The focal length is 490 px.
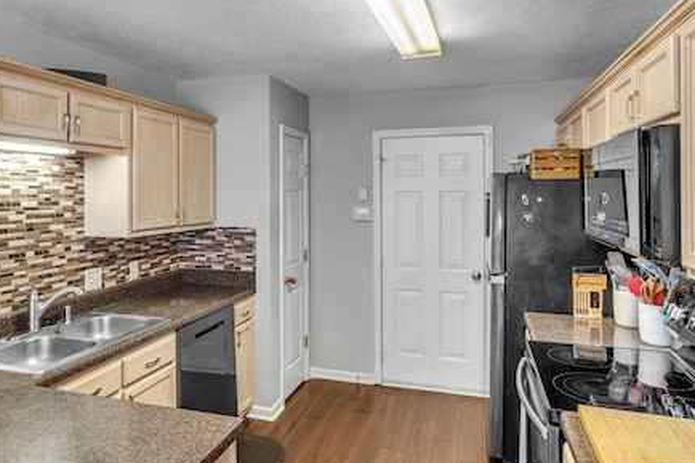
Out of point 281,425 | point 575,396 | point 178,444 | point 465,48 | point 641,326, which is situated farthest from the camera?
point 281,425

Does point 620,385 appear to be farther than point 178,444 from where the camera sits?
Yes

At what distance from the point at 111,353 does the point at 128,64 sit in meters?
1.84

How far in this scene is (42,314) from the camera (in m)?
2.41

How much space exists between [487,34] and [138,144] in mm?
1982

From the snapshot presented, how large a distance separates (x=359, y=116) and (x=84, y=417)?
3.09 metres

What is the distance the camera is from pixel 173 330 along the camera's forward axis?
2.56 m

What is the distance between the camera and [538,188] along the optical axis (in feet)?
8.98

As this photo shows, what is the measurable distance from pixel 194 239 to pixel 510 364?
2.24 meters

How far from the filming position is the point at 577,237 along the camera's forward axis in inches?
107

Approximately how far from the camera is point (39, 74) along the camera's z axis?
6.67ft

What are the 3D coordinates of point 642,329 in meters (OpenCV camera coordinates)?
(1.31, 0.43, 2.29)

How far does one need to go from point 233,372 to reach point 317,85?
6.94ft

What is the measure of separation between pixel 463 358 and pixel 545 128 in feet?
6.06

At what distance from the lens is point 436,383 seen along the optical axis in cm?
402

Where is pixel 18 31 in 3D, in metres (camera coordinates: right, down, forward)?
(-1.58, -0.96, 2.22)

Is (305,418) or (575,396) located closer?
(575,396)

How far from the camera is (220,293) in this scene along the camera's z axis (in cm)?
325

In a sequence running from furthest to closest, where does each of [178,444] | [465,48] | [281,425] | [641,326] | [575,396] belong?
[281,425], [465,48], [641,326], [575,396], [178,444]

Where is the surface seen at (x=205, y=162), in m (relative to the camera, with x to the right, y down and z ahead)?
(-0.98, -0.48, 3.32)

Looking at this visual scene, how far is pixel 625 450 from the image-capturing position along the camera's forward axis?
1.26m

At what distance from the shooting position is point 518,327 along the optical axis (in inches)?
111
